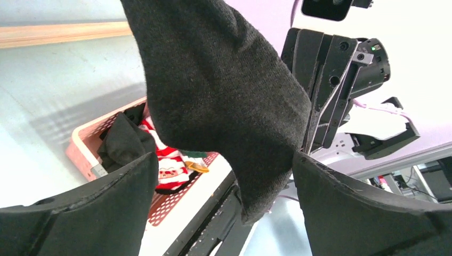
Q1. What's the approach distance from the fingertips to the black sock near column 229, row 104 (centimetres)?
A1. Around 2.5 centimetres to go.

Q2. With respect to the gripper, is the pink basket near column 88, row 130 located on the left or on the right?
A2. Should be left.

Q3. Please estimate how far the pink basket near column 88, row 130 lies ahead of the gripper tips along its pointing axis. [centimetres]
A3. 16.5 centimetres ahead.

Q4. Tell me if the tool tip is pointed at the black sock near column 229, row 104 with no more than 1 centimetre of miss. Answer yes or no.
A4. no

